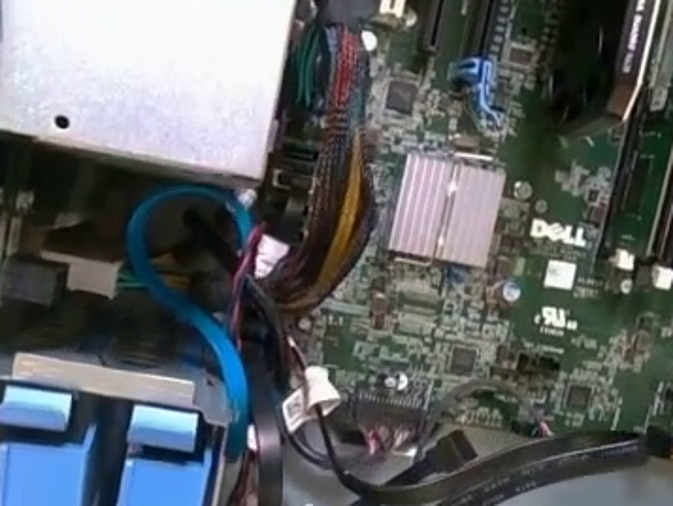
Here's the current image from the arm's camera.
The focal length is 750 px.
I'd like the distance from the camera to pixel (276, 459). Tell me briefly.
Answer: Close to 218mm.
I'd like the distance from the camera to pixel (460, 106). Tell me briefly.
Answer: Close to 324mm.
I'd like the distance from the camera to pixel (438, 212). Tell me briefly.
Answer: Close to 318mm.
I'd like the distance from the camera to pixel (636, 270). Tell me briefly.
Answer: Close to 328mm.
